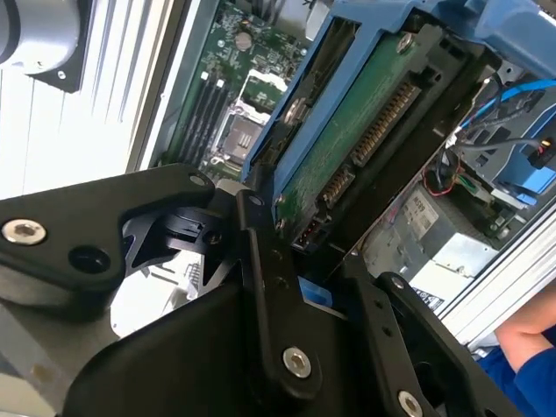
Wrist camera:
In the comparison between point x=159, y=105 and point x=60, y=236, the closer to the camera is point x=60, y=236.
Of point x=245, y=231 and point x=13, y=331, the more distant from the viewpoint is point x=245, y=231.
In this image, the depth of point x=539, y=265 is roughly four hundred three millimetres.
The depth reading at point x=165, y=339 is sixty-five millimetres.
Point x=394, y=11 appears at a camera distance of ninety-seven millimetres.
